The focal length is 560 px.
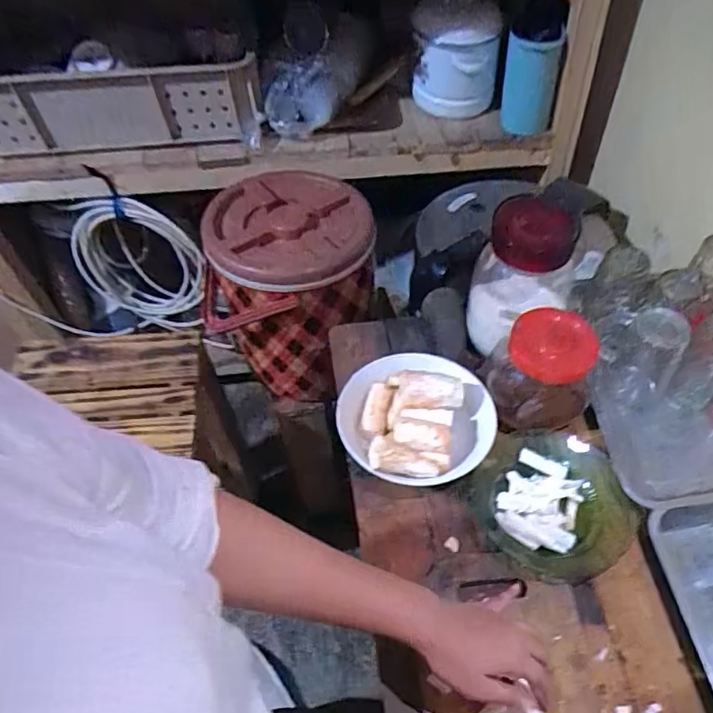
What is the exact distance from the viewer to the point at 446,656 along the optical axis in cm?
41.6

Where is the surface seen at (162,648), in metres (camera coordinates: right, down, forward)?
(-0.080, 0.124, 0.227)

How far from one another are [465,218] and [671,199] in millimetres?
399

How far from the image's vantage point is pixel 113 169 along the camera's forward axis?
128.3cm

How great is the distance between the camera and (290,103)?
1.259m

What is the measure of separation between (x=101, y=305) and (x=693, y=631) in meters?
1.478

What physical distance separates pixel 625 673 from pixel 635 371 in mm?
407

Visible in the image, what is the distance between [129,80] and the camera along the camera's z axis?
1.265 m

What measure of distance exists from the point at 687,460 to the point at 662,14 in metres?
0.867

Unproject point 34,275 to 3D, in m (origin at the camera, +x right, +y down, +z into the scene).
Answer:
(-0.746, -0.160, 1.509)

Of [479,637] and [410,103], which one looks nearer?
[479,637]

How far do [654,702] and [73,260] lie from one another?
148.5 cm

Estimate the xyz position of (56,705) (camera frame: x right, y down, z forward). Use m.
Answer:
(-0.098, 0.116, 0.179)

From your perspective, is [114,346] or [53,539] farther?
[114,346]

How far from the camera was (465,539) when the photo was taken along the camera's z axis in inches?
24.23

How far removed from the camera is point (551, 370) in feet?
2.052

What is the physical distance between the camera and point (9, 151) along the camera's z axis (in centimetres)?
131.5

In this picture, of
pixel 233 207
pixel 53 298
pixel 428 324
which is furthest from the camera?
pixel 53 298

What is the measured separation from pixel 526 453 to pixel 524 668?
29.3cm

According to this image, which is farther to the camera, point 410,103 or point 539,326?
point 410,103

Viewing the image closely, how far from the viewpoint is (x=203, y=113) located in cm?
127.2

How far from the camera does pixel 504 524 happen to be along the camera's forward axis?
60.9 cm

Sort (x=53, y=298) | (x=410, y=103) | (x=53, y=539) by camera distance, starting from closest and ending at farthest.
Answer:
(x=53, y=539), (x=410, y=103), (x=53, y=298)
